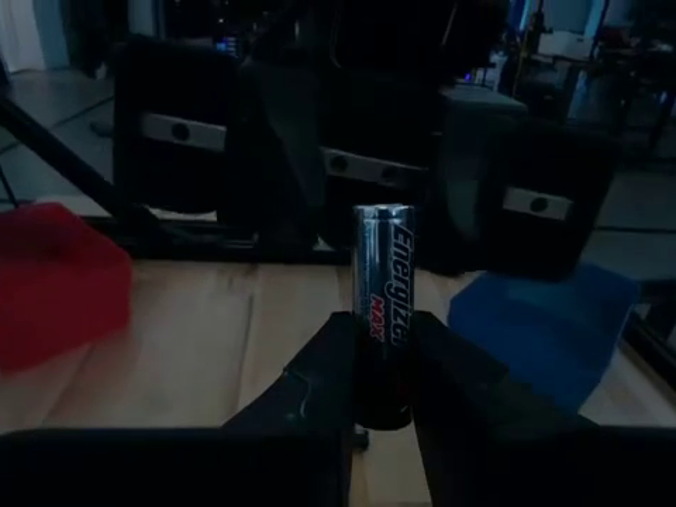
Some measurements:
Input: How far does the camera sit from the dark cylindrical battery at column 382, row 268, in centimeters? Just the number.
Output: 9.3
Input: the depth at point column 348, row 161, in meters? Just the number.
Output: 0.175
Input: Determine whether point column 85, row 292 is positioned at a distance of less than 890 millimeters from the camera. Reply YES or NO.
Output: YES.
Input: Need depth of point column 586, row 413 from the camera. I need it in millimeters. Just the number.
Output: 378
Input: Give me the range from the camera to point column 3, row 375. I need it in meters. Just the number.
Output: 0.364
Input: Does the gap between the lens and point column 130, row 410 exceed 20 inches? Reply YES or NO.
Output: NO.
